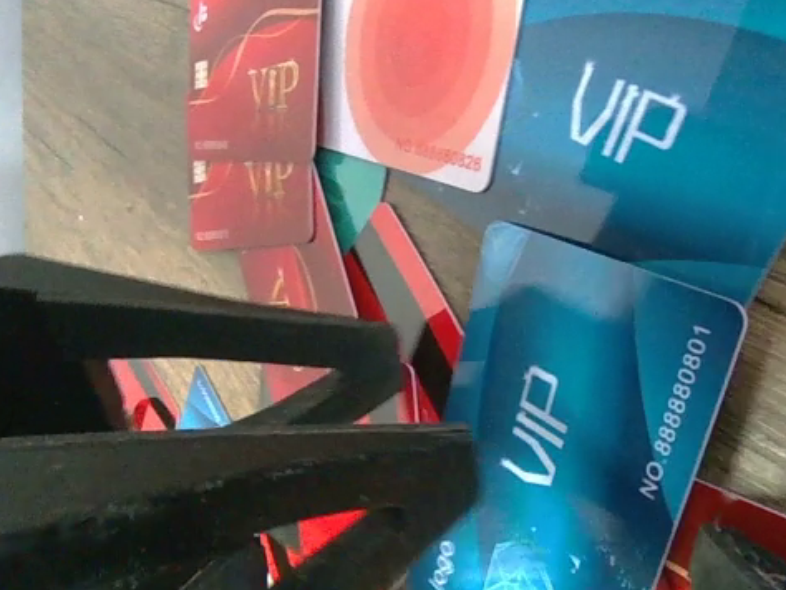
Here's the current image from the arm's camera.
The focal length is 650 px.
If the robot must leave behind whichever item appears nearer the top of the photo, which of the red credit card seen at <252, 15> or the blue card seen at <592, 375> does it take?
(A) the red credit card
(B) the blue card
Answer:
B
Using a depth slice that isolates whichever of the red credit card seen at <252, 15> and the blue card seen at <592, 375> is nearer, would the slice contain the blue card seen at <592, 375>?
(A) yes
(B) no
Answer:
A
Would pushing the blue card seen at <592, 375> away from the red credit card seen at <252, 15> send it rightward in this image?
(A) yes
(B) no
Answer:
A
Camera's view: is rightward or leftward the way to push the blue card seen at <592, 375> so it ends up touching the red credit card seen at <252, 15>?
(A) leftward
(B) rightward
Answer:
A
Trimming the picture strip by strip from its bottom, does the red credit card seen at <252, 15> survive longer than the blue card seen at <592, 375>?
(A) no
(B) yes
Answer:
B
